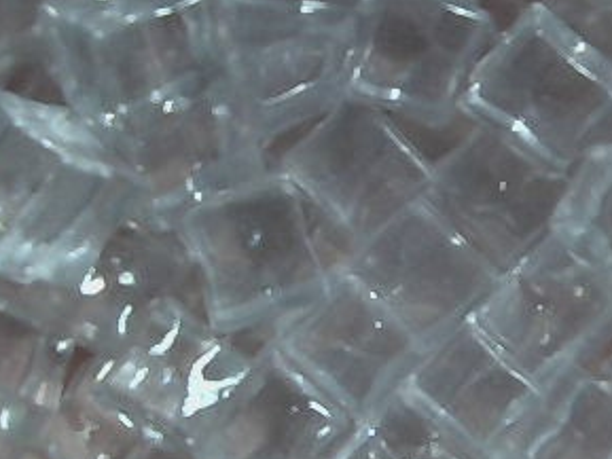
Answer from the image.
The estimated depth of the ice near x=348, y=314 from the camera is 17.6 cm.
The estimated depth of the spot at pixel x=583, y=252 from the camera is 17.5 cm.
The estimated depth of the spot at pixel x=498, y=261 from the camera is 17.7 cm.
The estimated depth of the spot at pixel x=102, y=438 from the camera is 17.5 cm.
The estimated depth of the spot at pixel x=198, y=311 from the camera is 17.6 cm.
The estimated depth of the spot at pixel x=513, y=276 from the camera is 17.7 cm.
